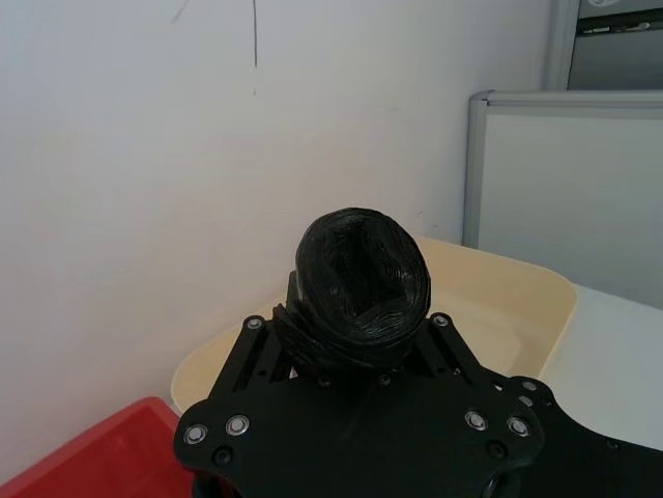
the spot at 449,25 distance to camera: 27 inches
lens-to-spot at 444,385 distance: 4 inches
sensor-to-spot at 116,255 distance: 15 inches
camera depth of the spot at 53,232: 13 inches
